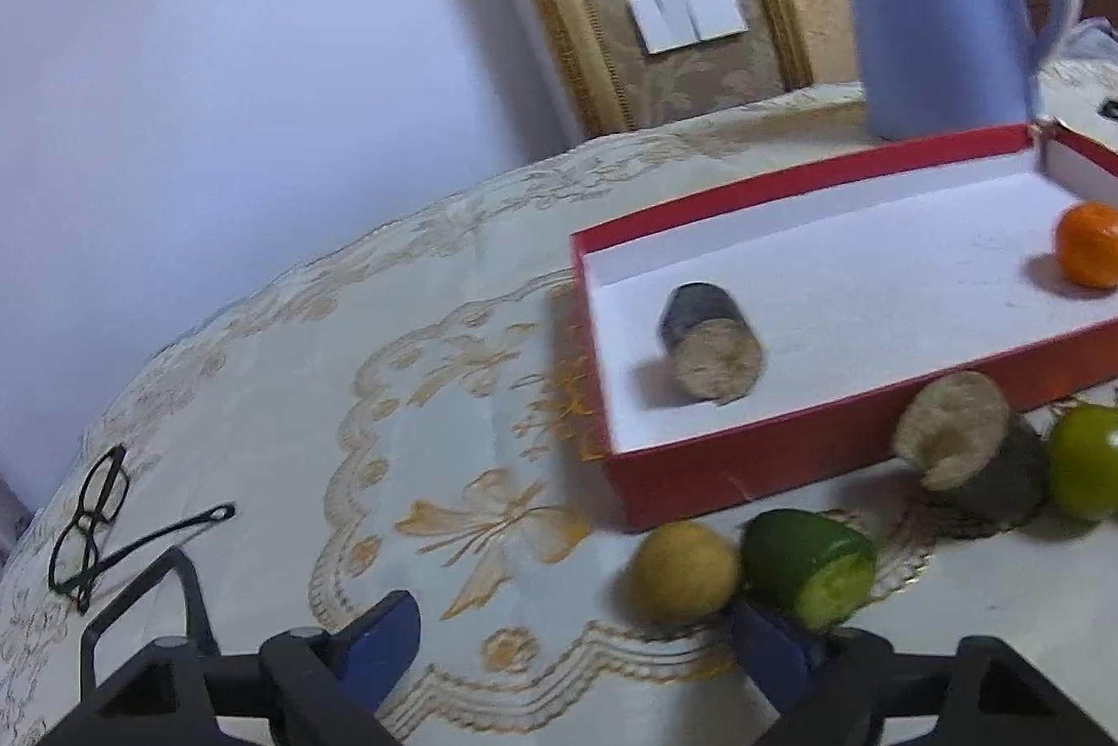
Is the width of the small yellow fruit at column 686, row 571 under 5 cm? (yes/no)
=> Yes
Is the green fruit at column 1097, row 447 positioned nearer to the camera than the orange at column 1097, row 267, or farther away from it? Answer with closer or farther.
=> Closer
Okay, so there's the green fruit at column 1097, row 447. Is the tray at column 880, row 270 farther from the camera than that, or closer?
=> Farther
